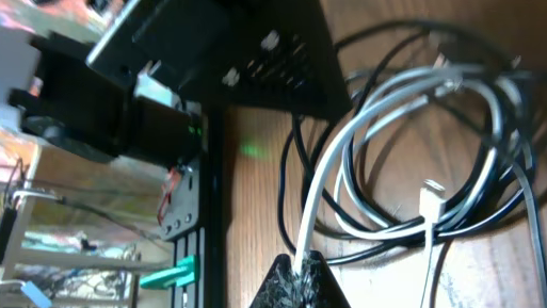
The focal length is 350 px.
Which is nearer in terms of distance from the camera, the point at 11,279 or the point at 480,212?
the point at 480,212

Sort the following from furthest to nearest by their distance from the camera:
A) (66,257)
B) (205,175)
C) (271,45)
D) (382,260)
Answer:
1. (66,257)
2. (205,175)
3. (382,260)
4. (271,45)

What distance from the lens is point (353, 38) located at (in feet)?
0.868

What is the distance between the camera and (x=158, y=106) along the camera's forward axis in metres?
0.335

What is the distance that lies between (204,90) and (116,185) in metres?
1.534

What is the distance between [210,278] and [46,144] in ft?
0.565

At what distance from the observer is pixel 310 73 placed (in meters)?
0.135

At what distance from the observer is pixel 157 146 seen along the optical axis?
32.9cm

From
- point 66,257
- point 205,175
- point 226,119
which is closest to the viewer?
point 205,175

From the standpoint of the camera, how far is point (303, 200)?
0.254 m

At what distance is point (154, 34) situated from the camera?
10.9 cm

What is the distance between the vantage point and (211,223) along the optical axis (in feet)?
1.044

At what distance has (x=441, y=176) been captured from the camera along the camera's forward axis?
18.2 centimetres

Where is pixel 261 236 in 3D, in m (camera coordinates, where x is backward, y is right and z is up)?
(-0.277, -0.009, -0.066)

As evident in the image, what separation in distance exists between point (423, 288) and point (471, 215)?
0.145 feet

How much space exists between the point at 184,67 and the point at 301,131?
161 mm

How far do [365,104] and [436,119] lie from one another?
0.170 ft

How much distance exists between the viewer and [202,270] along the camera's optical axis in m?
0.298

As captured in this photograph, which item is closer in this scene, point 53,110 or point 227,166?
point 53,110

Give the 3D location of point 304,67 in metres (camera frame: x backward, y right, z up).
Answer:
(-0.132, 0.012, 0.033)

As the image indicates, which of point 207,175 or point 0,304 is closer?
point 207,175

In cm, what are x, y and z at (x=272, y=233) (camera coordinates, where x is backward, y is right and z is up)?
(-26.9, 0.0, -6.3)

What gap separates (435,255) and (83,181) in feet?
5.010
